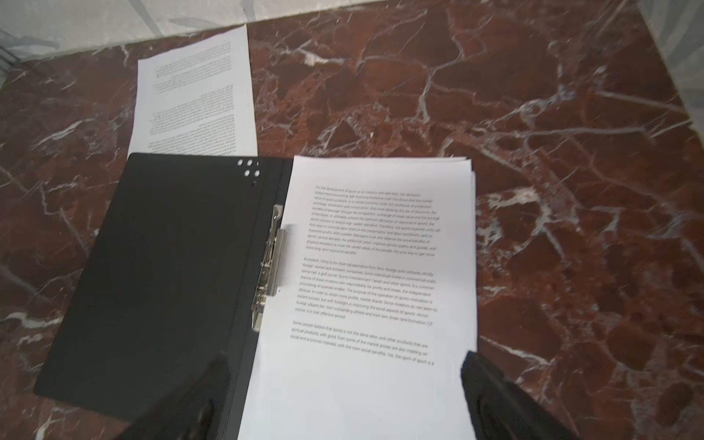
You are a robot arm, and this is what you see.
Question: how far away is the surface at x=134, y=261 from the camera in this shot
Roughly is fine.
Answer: Somewhere near 33 centimeters.

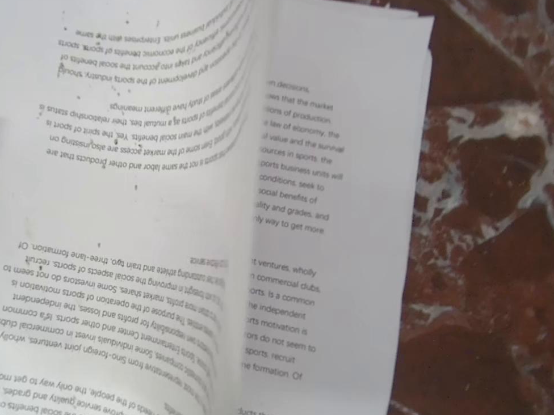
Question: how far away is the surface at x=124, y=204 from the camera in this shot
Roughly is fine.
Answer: Somewhere near 17 centimeters.

